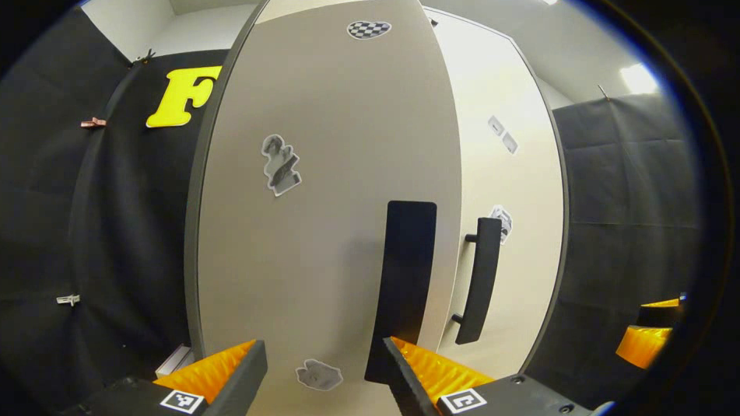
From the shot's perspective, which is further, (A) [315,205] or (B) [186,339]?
(B) [186,339]

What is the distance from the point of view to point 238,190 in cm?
21.2

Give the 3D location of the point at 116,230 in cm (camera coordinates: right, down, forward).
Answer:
(-79.1, 5.9, 47.3)

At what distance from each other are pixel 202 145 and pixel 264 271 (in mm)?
173

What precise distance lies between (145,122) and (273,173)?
819mm

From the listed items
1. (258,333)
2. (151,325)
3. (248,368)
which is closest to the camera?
(248,368)

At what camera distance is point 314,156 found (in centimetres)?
20.7

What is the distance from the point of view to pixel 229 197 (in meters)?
0.212

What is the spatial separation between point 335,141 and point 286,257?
122mm

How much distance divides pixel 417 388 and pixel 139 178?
2.951ft

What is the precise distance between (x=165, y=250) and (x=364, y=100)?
2.447 feet

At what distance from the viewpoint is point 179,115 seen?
24.10 inches

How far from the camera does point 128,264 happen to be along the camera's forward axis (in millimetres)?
481

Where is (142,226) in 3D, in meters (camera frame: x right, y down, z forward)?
(-0.691, 0.049, 0.526)

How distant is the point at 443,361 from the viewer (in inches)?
4.04

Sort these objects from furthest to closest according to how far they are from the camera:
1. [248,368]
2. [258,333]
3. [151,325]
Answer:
1. [151,325]
2. [258,333]
3. [248,368]

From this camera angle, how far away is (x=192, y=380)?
0.062 metres

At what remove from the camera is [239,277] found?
202mm

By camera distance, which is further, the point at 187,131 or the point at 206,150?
the point at 187,131

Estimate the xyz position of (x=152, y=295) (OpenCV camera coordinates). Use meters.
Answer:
(-0.666, 0.305, 0.506)

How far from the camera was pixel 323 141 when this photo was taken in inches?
8.16

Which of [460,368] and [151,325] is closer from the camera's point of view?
[460,368]

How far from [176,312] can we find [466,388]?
2.748ft
